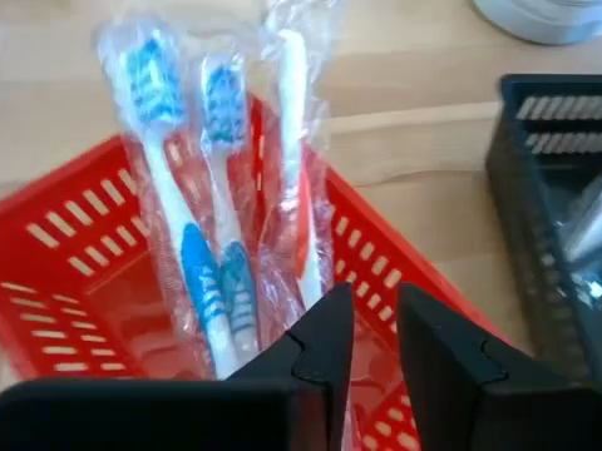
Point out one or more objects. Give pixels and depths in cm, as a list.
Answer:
- red bin (55,262): 16.3 cm

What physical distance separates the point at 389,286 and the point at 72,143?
0.581ft

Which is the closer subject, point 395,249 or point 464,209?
point 395,249

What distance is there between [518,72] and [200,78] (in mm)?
212

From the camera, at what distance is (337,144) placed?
0.22 metres

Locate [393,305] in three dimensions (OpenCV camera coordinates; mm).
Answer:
(37, 32, 158)

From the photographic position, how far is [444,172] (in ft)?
0.71

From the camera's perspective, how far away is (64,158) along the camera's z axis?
0.704 ft

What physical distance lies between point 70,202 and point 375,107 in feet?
0.53

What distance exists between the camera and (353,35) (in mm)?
257

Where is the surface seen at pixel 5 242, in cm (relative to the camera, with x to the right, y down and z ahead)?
(-9.9, 0.6, 14.4)

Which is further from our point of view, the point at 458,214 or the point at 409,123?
the point at 409,123

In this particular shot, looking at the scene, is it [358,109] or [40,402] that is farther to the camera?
[358,109]

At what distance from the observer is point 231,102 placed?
0.14m

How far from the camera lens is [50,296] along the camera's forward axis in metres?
0.16

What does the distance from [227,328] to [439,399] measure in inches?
3.04

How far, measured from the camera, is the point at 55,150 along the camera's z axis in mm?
216

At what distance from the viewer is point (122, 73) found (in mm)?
136
